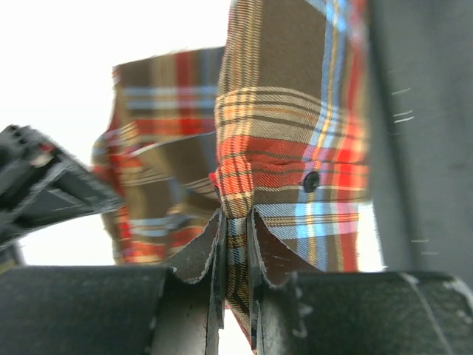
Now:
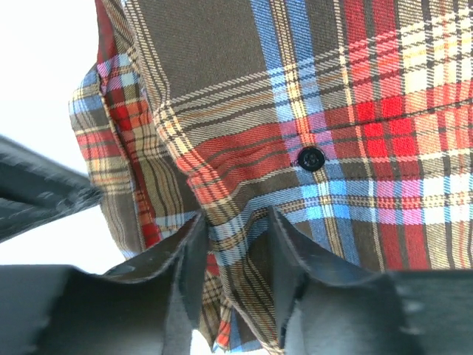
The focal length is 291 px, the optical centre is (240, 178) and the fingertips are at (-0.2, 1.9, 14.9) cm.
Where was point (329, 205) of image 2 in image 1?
[312, 225]
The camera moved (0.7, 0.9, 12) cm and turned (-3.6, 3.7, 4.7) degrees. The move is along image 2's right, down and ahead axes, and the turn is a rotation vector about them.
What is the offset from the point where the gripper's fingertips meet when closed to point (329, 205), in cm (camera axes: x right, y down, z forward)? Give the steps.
Same point in image 1: (312, 225)
Lens distortion: small
Without the rotation = (312, 225) rotated by (3.6, -3.7, -4.7) degrees = (295, 201)
Shift in x = 295 - 329 = -34 px
Pixels from centre = 295 - 240 = 55 px
Depth = (focal length × move right - pixels from centre × move ahead) / shift = (291 × 0.7 - 55 × 12) / (-34) = (203.7 - 660) / (-34) = -456.3 / (-34) = 13.4 cm
Right of the camera = (x - centre x) × depth / focal length = (329 - 240) × 13.4 / 291 = 4.1 cm
Down from the camera = (y - centre y) × depth / focal length = (205 - 178) × 13.4 / 291 = 1.2 cm
From the fingertips = (right, down, depth) - fingertips = (4.1, 1.2, 13.4) - (-0.2, 1.9, 14.9) = (4.3, -0.7, -1.5) cm
Between the fingers? maybe
